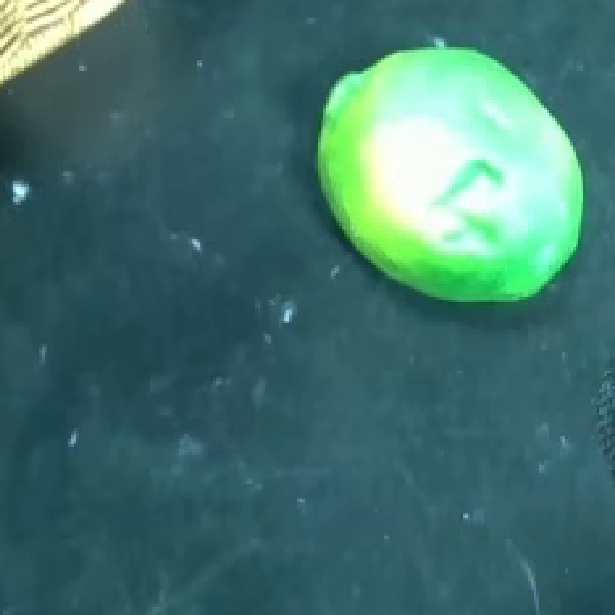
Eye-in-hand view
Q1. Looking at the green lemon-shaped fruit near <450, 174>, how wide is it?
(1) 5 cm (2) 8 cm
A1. (2)

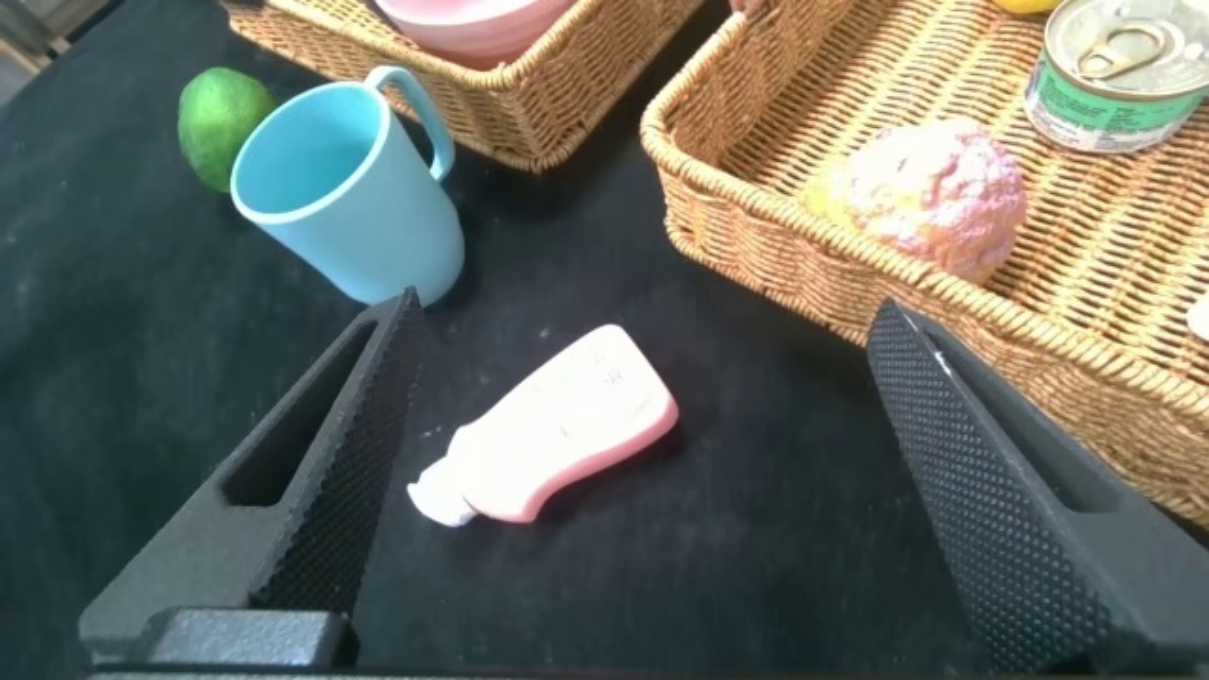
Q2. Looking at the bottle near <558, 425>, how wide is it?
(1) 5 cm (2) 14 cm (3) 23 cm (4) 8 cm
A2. (1)

